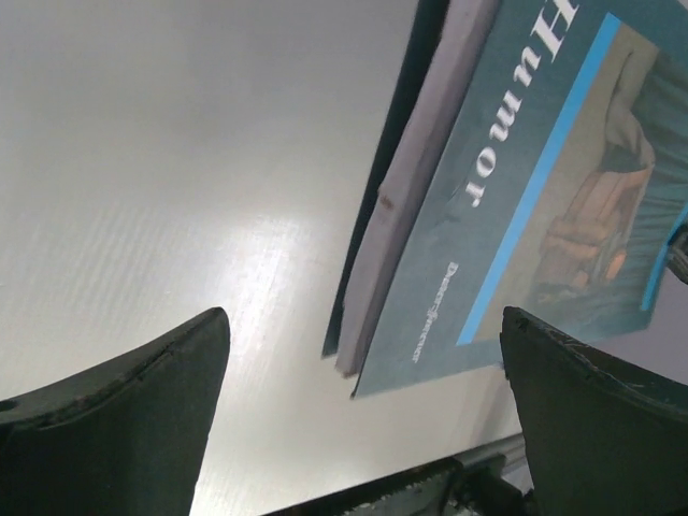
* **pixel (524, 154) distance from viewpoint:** 178 millimetres
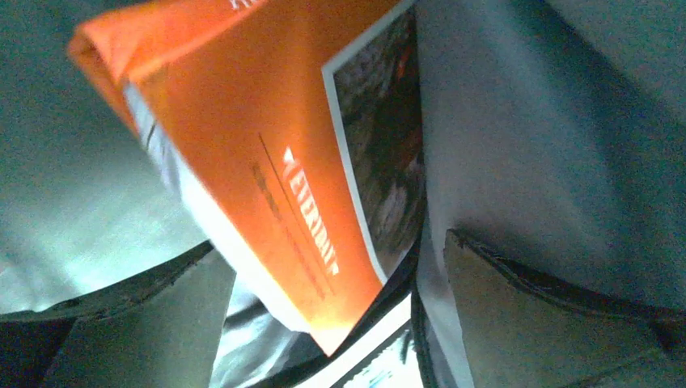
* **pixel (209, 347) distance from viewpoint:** 116 millimetres
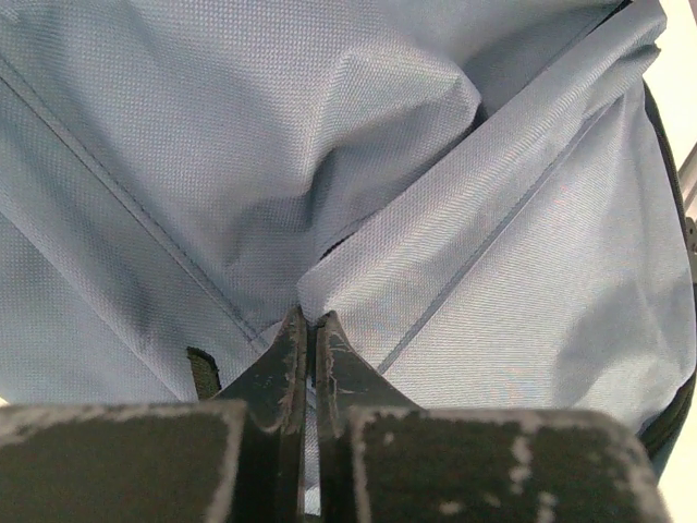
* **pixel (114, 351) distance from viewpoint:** 179 millimetres
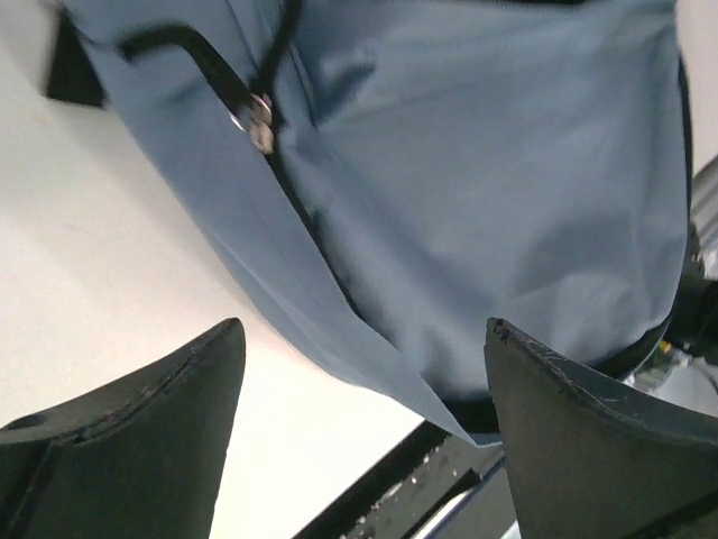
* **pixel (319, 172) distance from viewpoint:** 193 millimetres
